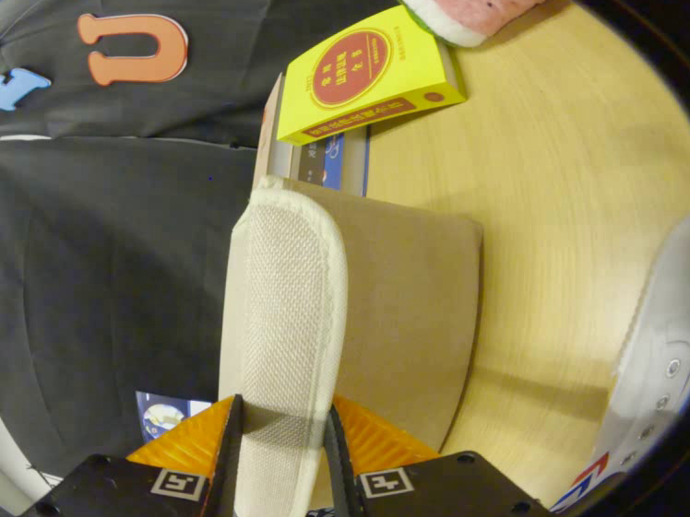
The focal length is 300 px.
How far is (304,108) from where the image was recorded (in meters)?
0.344

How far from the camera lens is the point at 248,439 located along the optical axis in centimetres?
11.0

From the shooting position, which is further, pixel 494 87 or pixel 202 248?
pixel 202 248

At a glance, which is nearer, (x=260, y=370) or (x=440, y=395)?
(x=260, y=370)

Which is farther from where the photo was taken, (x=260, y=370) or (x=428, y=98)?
(x=428, y=98)

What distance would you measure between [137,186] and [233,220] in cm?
37.3

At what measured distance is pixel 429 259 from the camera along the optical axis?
18.2cm

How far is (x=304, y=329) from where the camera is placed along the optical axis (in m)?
0.112

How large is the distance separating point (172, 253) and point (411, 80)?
911mm

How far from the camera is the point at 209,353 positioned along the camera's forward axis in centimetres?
91.9

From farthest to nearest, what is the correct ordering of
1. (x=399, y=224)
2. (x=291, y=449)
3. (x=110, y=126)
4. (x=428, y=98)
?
(x=110, y=126)
(x=428, y=98)
(x=399, y=224)
(x=291, y=449)

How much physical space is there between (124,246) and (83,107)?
0.597 meters

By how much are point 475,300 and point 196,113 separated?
2.899ft

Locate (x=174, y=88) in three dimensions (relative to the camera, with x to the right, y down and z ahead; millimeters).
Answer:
(-417, -532, 565)

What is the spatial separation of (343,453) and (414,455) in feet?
0.082

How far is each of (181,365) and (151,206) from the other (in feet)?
2.156

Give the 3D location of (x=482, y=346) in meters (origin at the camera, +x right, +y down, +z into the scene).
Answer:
(0.110, 0.075, 0.204)

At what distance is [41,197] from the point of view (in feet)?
2.128

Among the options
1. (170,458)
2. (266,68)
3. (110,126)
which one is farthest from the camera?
(110,126)

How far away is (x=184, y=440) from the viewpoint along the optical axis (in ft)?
0.250

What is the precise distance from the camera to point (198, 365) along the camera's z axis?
2.974 ft

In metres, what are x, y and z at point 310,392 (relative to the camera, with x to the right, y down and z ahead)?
(-0.012, 0.062, 0.110)

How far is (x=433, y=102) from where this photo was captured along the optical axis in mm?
242
